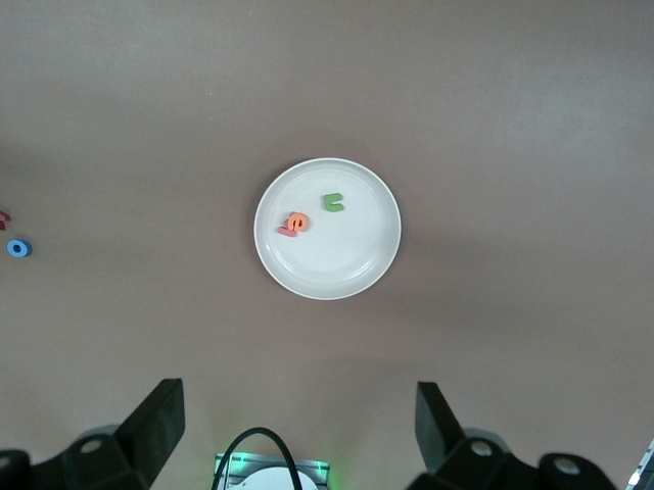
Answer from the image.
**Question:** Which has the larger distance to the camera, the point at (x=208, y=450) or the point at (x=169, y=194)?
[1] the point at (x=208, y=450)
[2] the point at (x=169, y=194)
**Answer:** 1

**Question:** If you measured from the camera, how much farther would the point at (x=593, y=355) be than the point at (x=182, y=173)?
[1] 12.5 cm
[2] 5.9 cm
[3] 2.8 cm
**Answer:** 1

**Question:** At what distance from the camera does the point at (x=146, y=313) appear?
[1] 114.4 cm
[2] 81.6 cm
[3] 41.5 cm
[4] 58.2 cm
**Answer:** 4

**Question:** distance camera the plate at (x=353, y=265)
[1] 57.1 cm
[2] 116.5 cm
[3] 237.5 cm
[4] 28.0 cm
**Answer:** 1

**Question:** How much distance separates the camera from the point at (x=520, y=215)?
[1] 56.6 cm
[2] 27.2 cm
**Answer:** 1

